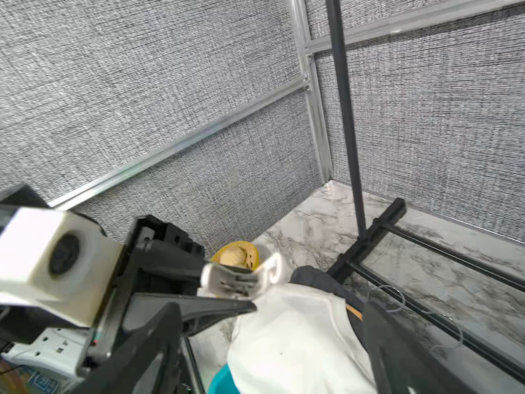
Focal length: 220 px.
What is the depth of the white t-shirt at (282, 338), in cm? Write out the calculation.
Real span ≈ 22.0 cm
Opposite edges: (233, 338), (357, 338)
Span in pixels = 357 - 233 = 124 px
Distance from the camera = focal length × real span / span in pixels = 220 × 22.0 / 124 = 39.0 cm
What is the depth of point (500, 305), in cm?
43.7
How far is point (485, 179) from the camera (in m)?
0.52
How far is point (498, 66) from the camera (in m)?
0.42
